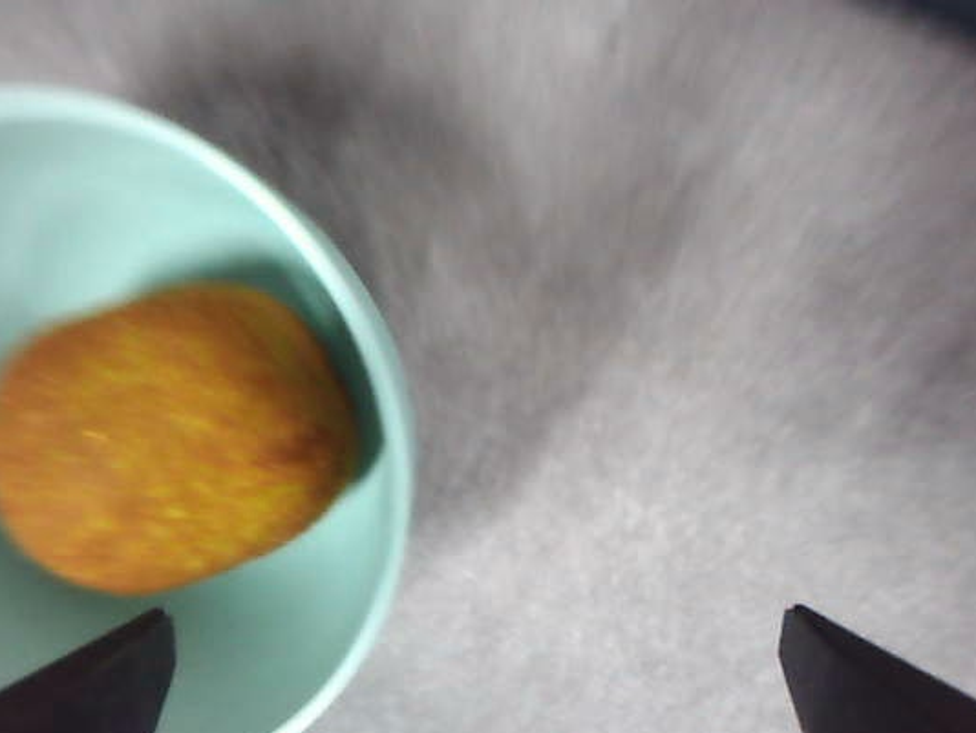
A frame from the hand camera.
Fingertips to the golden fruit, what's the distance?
67 millimeters
